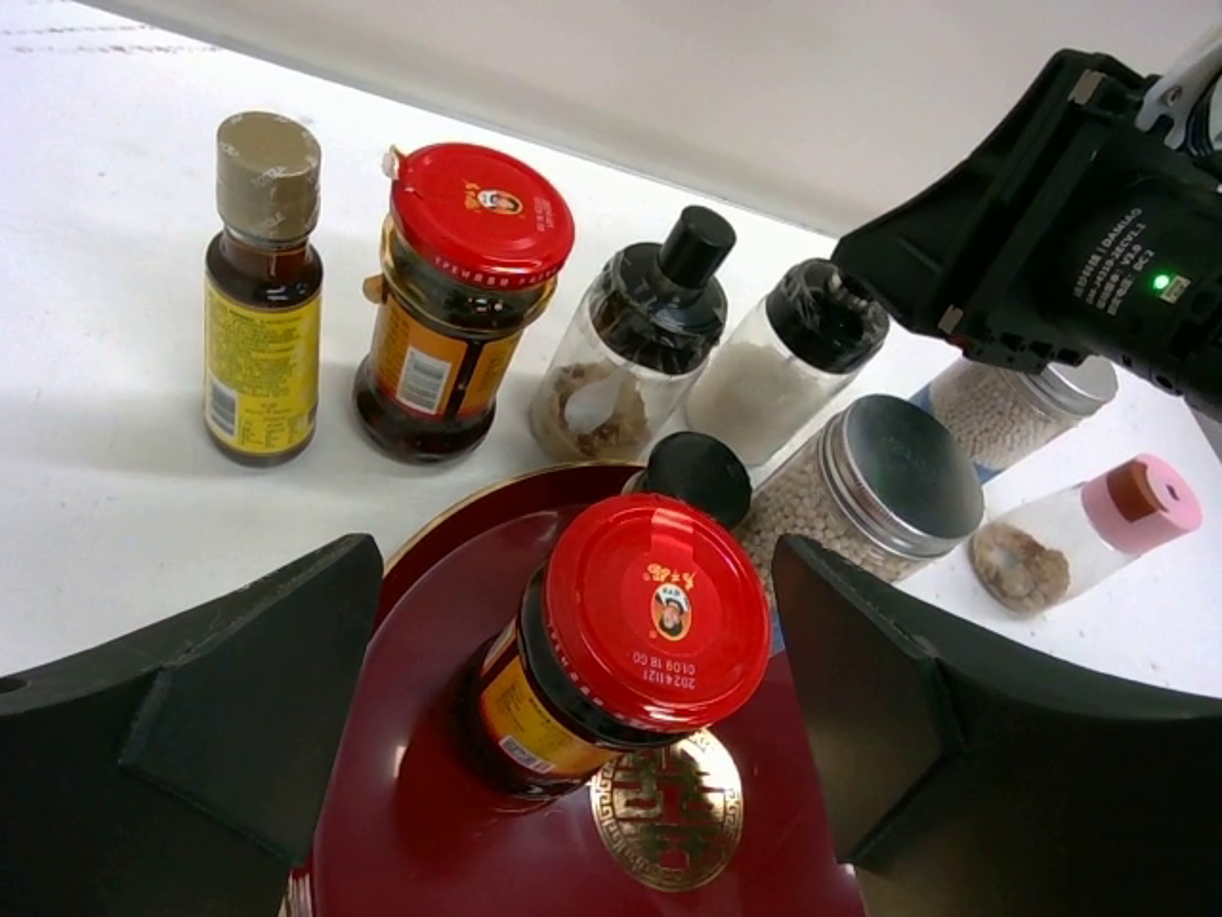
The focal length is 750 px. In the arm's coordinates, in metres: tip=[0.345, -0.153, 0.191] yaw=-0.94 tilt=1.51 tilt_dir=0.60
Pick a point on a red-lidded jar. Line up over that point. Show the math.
Red-lidded jar: at (640, 619)
Going straight down, the gripper lands at: (404, 761)
Error right in the picture ≈ 0.034 m
Error up in the picture ≈ 0.007 m
Picture right, in the arm's axes = (cos(yaw), sin(yaw)) = (cos(-0.94), sin(-0.94)) = (0.590, -0.808)
Picture up, in the arm's axes = (-sin(yaw), cos(yaw)) = (0.808, 0.590)
Move = error right · picture right + error up · picture up = 0.034 · (0.590, -0.808) + 0.007 · (0.808, 0.590) = (0.026, -0.023) m
Goal = tip + move = (0.345, -0.153) + (0.026, -0.023) = (0.371, -0.176) m
Distance to move = √(0.026² + (-0.023)²) = 0.035 m
Already lined up (within 0.02 m)? 0.035 ≥ 0.02, so no
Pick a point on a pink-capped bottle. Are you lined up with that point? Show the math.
Pink-capped bottle: at (1089, 537)
Going straight down, the gripper lands at: (404, 761)
Error right in the picture ≈ 0.339 m
Error up in the picture ≈ 0.132 m
Picture right, in the arm's axes = (cos(yaw), sin(yaw)) = (cos(-0.94), sin(-0.94)) = (0.590, -0.808)
Picture up, in the arm's axes = (-sin(yaw), cos(yaw)) = (0.808, 0.590)
Move = error right · picture right + error up · picture up = 0.339 · (0.590, -0.808) + 0.132 · (0.808, 0.590) = (0.307, -0.196) m
Goal = tip + move = (0.345, -0.153) + (0.307, -0.196) = (0.652, -0.349) m
Distance to move = √(0.307² + (-0.196)²) = 0.364 m
Lined up (within 0.02 m)? 0.364 ≥ 0.02, so no
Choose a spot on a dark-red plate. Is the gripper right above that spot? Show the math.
Dark-red plate: at (422, 805)
Going straight down, the gripper lands at: (404, 761)
Error right in the picture ≈ 0.010 m
Error up in the picture ≈ -0.015 m
Picture right, in the arm's axes = (cos(yaw), sin(yaw)) = (cos(-0.94), sin(-0.94)) = (0.590, -0.808)
Picture up, in the arm's axes = (-sin(yaw), cos(yaw)) = (0.808, 0.590)
Move = error right · picture right + error up · picture up = 0.010 · (0.590, -0.808) + (-0.015) · (0.808, 0.590) = (-0.006, -0.017) m
Goal = tip + move = (0.345, -0.153) + (-0.006, -0.017) = (0.339, -0.170) m
Distance to move = √((-0.006)² + (-0.017)²) = 0.018 m
Lined up (within 0.02 m)? 0.018 < 0.02, so yes
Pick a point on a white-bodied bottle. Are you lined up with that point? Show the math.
White-bodied bottle: at (783, 365)
Going straight down, the gripper lands at: (404, 761)
Error right in the picture ≈ 0.143 m
Error up in the picture ≈ 0.182 m
Picture right, in the arm's axes = (cos(yaw), sin(yaw)) = (cos(-0.94), sin(-0.94)) = (0.590, -0.808)
Picture up, in the arm's axes = (-sin(yaw), cos(yaw)) = (0.808, 0.590)
Move = error right · picture right + error up · picture up = 0.143 · (0.590, -0.808) + 0.182 · (0.808, 0.590) = (0.231, -0.008) m
Goal = tip + move = (0.345, -0.153) + (0.231, -0.008) = (0.576, -0.161) m
Distance to move = √(0.231² + (-0.008)²) = 0.231 m
Lined up (within 0.02 m)? 0.231 ≥ 0.02, so no
